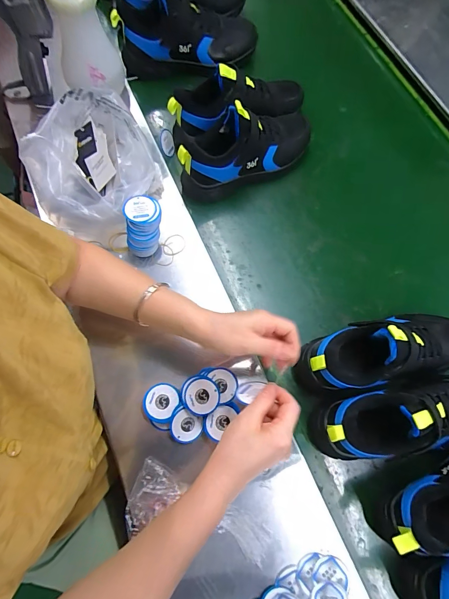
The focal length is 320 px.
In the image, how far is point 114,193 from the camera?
494mm

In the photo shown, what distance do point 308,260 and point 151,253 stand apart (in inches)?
10.79

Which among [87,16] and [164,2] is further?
[164,2]

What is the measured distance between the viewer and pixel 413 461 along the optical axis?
470 millimetres

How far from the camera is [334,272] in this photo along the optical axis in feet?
1.86

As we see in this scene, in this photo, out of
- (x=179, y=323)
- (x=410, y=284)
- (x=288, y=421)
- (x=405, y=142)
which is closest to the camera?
(x=288, y=421)

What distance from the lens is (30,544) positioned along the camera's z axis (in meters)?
0.26

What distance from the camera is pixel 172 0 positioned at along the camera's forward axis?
0.59 m

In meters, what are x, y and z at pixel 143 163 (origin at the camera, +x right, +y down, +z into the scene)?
(-0.128, -0.215, 0.505)

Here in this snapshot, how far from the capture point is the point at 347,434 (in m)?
0.38

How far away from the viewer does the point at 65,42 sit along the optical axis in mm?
536

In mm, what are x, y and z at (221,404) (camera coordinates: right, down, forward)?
(-4, 143, 439)

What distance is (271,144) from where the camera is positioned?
56.2 cm

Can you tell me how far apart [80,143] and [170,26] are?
1.013ft

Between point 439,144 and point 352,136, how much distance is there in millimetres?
181

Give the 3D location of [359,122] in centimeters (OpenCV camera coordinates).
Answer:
(28.9, -37.9, 68.3)

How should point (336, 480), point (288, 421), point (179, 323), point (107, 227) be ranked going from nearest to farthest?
1. point (288, 421)
2. point (179, 323)
3. point (336, 480)
4. point (107, 227)

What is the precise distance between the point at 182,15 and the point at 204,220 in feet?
1.29

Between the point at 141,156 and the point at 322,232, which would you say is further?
the point at 322,232

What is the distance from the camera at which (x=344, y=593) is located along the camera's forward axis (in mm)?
401

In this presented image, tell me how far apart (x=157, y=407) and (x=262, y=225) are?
36.3cm

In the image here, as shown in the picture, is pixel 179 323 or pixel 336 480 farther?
pixel 336 480

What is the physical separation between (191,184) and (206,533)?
20.12 inches
